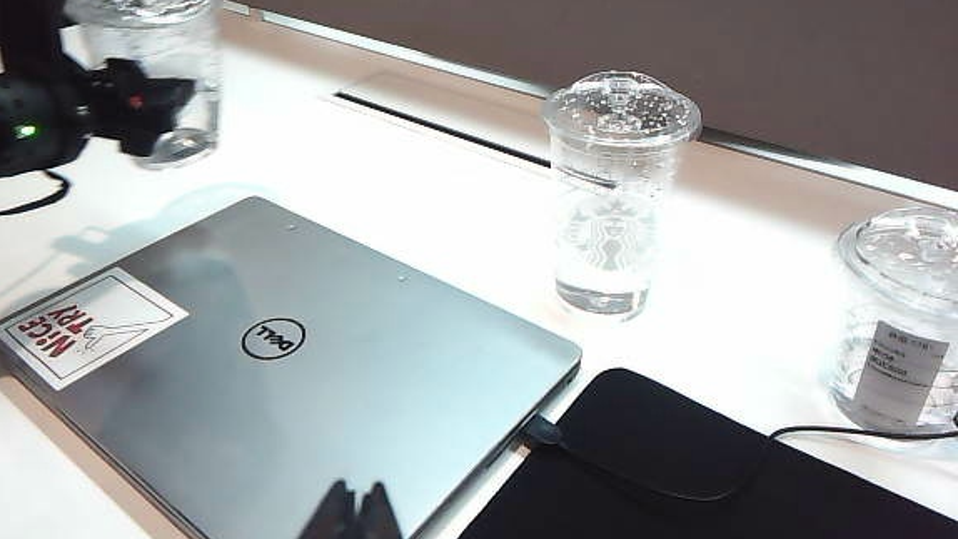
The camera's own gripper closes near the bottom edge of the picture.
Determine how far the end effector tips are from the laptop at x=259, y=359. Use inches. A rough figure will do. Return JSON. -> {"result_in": 16}
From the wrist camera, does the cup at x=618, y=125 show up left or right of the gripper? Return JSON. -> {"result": "right"}
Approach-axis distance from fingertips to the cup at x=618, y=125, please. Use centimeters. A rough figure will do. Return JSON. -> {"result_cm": 36}
